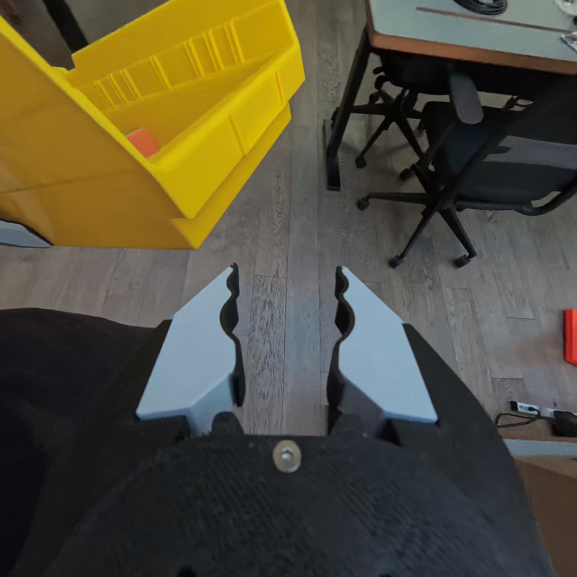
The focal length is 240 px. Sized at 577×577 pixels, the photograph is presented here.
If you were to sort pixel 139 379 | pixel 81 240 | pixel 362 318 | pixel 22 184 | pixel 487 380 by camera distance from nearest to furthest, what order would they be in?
pixel 139 379
pixel 362 318
pixel 22 184
pixel 81 240
pixel 487 380

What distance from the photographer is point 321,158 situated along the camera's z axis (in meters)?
1.535

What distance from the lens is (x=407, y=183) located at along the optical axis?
1533 millimetres

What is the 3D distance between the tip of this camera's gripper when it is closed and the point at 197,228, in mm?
57

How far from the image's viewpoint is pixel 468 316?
4.142 ft

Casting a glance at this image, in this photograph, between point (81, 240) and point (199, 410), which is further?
point (81, 240)

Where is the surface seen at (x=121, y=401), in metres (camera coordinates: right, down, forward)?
(-0.044, 0.030, 0.064)

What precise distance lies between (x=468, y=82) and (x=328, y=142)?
82.0 centimetres

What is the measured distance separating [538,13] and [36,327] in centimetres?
165.2

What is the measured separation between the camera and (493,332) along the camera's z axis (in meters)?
1.246

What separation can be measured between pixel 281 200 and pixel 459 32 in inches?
35.83

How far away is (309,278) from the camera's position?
4.098 ft

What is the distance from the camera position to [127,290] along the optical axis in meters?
1.137

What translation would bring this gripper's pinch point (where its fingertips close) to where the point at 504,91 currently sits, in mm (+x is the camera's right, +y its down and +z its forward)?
(809, -724, 753)

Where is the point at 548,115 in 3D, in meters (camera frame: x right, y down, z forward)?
(0.704, -0.469, 0.656)

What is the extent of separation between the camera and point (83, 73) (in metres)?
0.276

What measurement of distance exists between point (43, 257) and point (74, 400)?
51.55 inches

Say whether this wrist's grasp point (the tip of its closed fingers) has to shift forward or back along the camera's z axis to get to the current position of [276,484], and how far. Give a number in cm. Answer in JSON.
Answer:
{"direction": "back", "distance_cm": 10.7}

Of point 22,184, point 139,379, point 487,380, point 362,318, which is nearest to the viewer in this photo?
point 139,379

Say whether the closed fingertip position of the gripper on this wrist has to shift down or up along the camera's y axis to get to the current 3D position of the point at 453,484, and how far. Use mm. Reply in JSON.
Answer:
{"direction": "down", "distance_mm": 52}

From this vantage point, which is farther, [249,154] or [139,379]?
[249,154]

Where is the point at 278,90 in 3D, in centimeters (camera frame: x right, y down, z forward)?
(-0.7, -14.0, 17.1)

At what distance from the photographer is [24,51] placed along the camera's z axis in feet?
0.219

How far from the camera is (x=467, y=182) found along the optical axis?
0.865m

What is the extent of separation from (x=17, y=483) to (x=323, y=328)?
3.470 feet

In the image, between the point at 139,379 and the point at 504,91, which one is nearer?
the point at 139,379

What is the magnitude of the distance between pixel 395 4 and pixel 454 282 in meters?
1.180
